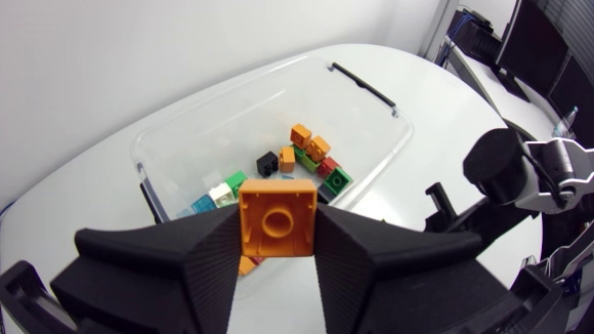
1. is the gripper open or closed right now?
it's closed around an orange brick.
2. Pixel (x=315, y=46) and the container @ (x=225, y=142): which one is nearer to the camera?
container @ (x=225, y=142)
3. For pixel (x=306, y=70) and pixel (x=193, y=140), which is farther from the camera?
pixel (x=306, y=70)
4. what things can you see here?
gripper, toy bricks, clear plastic bin, white table, black cables, monitor
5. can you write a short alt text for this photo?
a robot gripper holds up an orange toy brick over a clear plastic bin of colorful bricks on a white table.
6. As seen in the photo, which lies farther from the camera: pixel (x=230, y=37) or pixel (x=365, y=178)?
pixel (x=230, y=37)
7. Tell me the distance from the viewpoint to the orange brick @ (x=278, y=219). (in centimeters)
10.4
